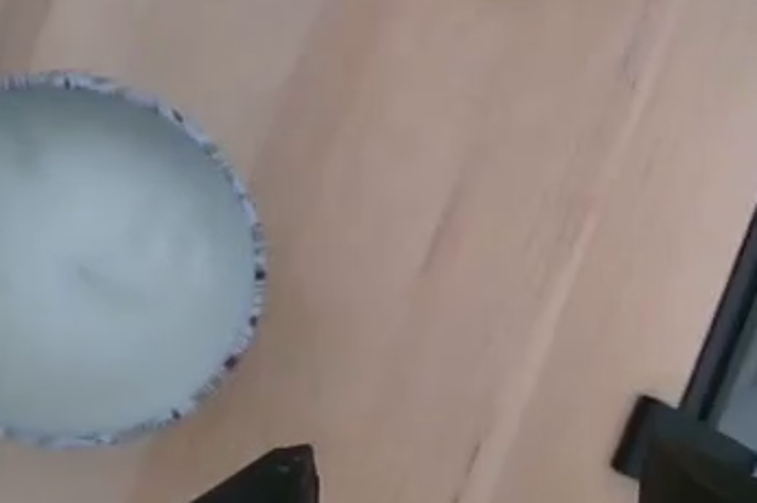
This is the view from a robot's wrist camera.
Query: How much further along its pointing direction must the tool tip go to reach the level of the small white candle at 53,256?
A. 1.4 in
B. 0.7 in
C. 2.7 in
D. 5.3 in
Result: B
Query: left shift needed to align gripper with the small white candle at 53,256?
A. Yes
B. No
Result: A
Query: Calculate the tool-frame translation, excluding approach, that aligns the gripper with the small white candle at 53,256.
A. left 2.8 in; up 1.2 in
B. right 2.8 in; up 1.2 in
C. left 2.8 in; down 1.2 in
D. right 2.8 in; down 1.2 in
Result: A
